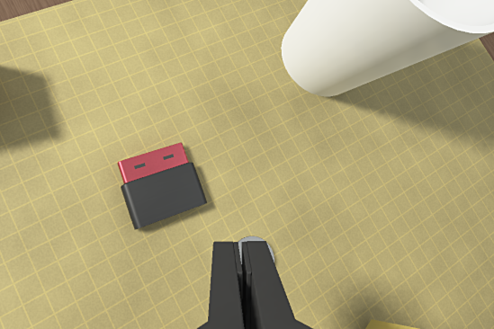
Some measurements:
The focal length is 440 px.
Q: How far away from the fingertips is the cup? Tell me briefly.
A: About 11.6 centimeters.
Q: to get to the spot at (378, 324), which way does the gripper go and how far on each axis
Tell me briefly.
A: The fingertips need to go 7.6 centimeters to the right, 8.0 centimeters down and 7.1 centimeters forward.
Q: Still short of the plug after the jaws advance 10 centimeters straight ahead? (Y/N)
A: N
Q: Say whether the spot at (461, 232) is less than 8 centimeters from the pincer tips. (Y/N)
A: N
